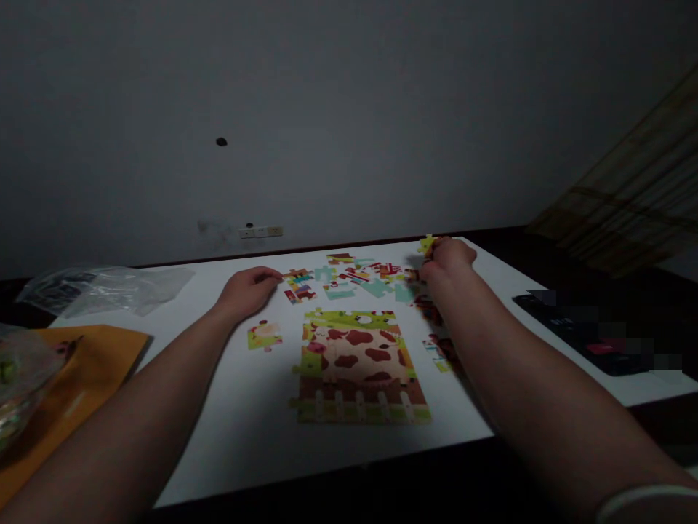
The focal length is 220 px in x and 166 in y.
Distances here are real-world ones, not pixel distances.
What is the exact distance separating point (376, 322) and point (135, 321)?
0.41 meters

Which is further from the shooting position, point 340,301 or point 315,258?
point 315,258

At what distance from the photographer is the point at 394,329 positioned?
0.37 meters

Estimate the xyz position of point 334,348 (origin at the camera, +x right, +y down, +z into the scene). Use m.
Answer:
(-0.023, 0.167, 0.336)

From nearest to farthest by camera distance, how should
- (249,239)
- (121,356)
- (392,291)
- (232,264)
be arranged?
(121,356) < (392,291) < (232,264) < (249,239)

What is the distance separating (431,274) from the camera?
0.38 m

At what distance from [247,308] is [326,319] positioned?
0.433 feet

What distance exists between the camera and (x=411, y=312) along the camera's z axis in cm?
41.2

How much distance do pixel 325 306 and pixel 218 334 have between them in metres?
0.18

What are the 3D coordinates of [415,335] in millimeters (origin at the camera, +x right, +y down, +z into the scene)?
(100, 149, 371)

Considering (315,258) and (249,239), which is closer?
(315,258)

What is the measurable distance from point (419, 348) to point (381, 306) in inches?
3.89

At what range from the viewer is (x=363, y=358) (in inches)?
12.88

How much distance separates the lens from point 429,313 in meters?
0.41

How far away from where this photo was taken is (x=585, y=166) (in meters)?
1.70

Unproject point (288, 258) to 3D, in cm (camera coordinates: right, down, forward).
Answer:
(-14.1, -1.1, 50.2)

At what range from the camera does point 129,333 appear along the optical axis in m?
0.29

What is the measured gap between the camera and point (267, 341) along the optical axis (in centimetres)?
33.2

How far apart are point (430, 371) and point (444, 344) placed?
60mm

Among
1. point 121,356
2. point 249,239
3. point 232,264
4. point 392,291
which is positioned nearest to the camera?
point 121,356

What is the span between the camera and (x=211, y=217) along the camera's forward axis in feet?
3.79

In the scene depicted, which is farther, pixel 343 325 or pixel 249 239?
pixel 249 239

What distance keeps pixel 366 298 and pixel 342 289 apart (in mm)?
52
